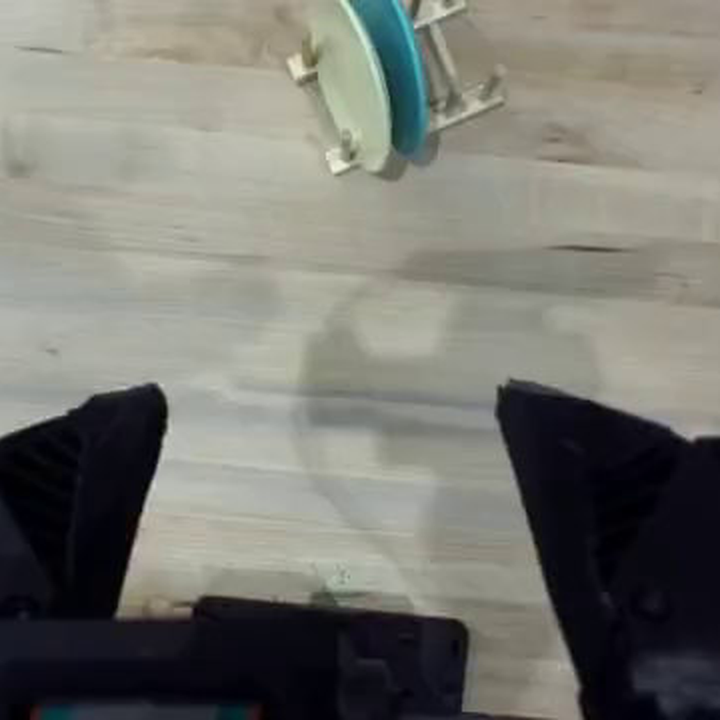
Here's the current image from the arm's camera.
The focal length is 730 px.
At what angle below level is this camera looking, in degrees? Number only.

85

